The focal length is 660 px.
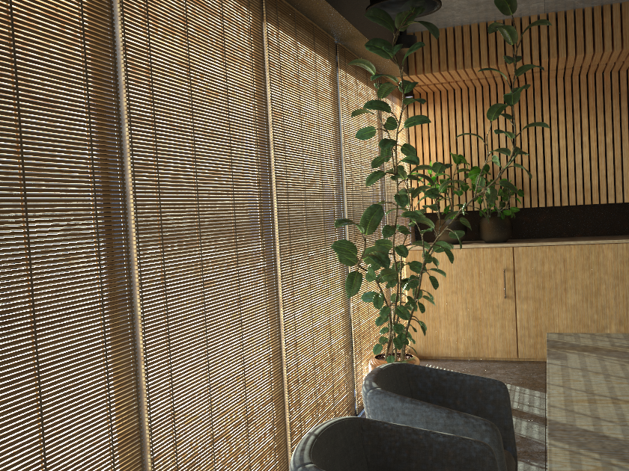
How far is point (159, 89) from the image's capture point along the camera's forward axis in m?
2.81

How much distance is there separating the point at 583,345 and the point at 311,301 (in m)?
1.75

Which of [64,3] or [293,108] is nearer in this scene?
[64,3]

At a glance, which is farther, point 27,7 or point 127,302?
point 127,302

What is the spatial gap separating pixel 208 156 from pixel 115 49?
2.57 feet

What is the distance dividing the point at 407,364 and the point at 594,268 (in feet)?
13.8

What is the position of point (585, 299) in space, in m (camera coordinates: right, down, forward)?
(2.81, 0.66, 6.86)

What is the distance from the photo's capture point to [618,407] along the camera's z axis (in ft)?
8.10

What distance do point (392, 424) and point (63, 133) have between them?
1.59 meters

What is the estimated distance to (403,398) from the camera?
2.85m

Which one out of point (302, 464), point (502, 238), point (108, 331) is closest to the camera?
point (302, 464)

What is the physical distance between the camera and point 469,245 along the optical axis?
7207 mm

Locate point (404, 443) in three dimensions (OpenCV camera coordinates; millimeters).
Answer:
(341, 788, 2500)

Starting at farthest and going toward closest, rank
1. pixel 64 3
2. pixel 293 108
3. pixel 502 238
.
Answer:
pixel 502 238 > pixel 293 108 > pixel 64 3

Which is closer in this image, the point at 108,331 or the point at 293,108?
the point at 108,331

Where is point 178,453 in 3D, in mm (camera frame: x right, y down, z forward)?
(-581, 934, 2829)

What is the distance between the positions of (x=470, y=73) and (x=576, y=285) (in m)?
2.46

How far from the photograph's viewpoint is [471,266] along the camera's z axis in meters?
7.23

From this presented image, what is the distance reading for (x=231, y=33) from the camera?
3.50 meters

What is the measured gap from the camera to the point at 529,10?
6.25 m

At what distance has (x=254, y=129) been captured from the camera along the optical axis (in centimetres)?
372

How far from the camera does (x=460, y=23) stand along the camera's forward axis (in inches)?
258

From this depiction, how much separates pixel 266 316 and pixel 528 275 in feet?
13.6
